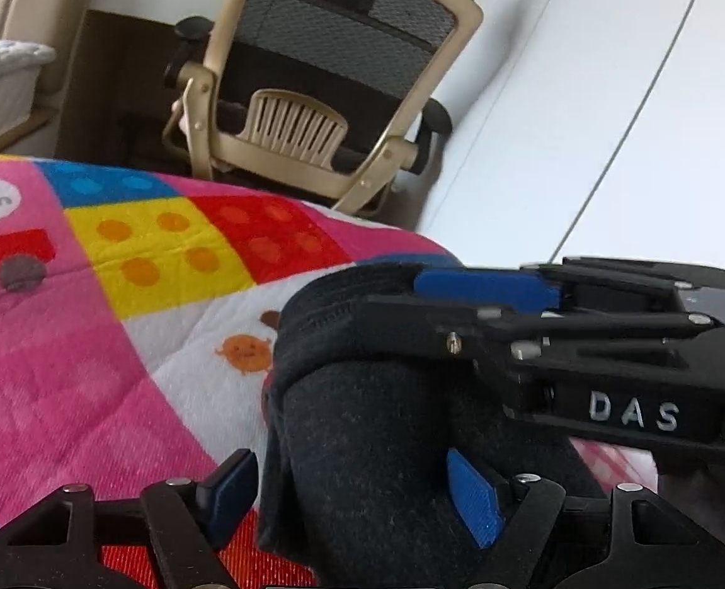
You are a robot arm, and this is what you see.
Input: the depth at the bright patchwork quilt seen at column 33, row 370 in inches? Round it.
Output: around 7 inches
Input: Let me check the distance from the rolled black garment seen at column 366, row 433 to the bright patchwork quilt seen at column 33, row 370. (Unit: inches) Round it.
Output: around 6 inches
Input: what depth is the rolled black garment seen at column 366, row 433 at
(Unit: inches) Round it.
Output: around 5 inches
Input: Tell me the distance from the camera to the spot at pixel column 295, row 446. (Unit: inches) Round it.
Output: around 5 inches
Input: the spot at pixel column 218, row 168 further than 50 inches from cam
Reply YES or NO.
Output: NO
Input: What's the as-the-crow-flies distance from the spot at pixel column 66, row 136 to the spot at pixel column 261, row 400 in inches? Round it.
Output: around 50 inches
Input: Tell me the distance from the viewpoint to the spot at pixel column 680, row 216. (Unit: inches) Round it.
Output: around 17 inches
Input: closer to camera: the spot at pixel column 510, row 330 or the spot at pixel column 261, row 400?
Output: the spot at pixel column 510, row 330
